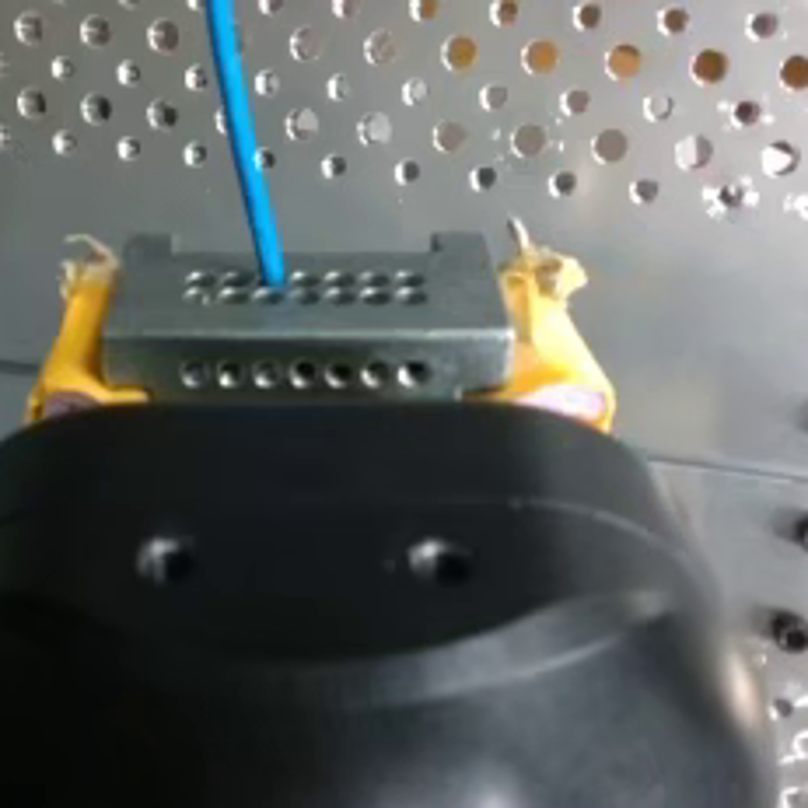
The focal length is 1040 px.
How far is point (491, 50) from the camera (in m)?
0.267
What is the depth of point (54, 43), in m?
0.297
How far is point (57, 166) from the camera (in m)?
0.308
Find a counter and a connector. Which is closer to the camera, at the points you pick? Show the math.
Counter: pixel (666, 211), depth ≈ 26.8 cm
Connector: pixel (299, 306), depth ≈ 12.5 cm
Depths: 12.5 < 26.8
Closer: connector
